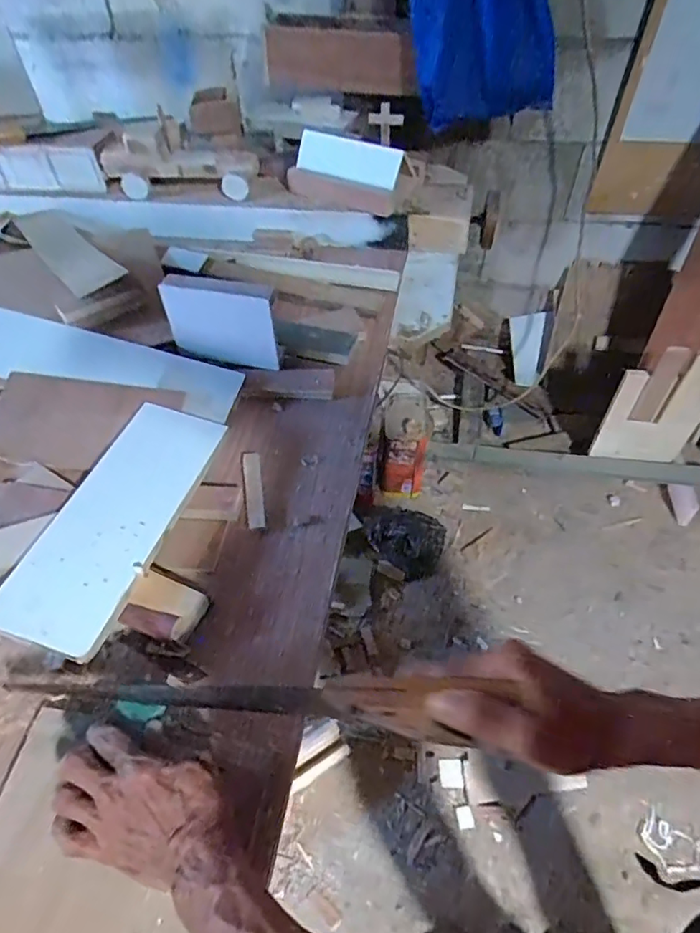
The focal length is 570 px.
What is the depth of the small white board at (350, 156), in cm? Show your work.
Opposite edges: (299, 148), (399, 172)
Real span ≈ 17.4 cm
Apparent span = sqrt((399 - 299)^2 + (172 - 148)^2) = 103 px
Distance = focal length * real span / apparent span = 570 * 17.4 / 103 = 96.3 cm
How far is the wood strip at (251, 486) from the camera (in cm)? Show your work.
Opposite edges: (249, 452), (256, 530)
Real span ≈ 9.2 cm
Apparent span = sqrt((256 - 249)^2 + (530 - 452)^2) = 78 px
Distance = focal length * real span / apparent span = 570 * 9.2 / 78 = 67.2 cm
